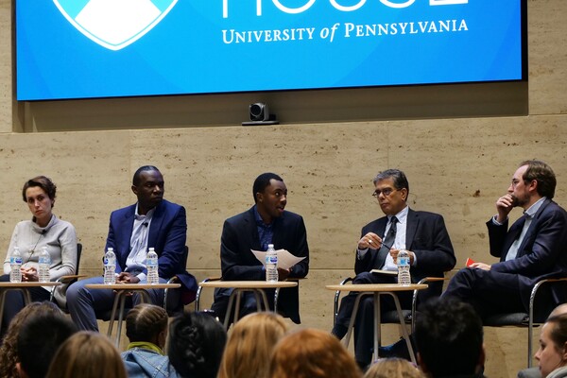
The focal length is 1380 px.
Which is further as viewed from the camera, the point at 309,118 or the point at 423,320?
the point at 309,118

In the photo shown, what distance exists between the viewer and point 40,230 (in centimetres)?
1042

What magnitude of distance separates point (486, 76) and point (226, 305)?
8.54 feet

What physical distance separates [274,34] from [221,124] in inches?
33.9

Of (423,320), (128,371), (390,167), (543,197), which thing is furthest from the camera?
(390,167)

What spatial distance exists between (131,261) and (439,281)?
7.42ft

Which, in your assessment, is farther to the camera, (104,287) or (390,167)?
(390,167)

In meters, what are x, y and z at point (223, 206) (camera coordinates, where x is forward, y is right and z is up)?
(10.92, -0.48, -0.14)

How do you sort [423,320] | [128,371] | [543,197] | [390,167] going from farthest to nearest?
1. [390,167]
2. [543,197]
3. [128,371]
4. [423,320]

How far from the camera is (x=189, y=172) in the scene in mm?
11031

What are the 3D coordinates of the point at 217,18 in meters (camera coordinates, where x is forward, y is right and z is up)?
(11.09, -0.53, 1.37)

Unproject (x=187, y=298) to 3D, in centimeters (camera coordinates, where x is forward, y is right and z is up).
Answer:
(972, -68, -77)

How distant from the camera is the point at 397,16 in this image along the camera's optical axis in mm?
10497

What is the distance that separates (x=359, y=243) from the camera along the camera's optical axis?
9.21 meters

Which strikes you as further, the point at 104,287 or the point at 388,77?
the point at 388,77

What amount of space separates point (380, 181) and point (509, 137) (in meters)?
1.20

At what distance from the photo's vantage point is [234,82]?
10980 millimetres

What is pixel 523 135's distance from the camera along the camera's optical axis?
10.0 m

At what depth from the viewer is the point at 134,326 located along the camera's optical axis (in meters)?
5.77

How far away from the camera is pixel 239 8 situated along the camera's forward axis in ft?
36.1

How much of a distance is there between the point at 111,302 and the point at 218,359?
5248 millimetres

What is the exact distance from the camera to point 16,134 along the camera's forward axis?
11657 millimetres

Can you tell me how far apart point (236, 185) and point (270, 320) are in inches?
267
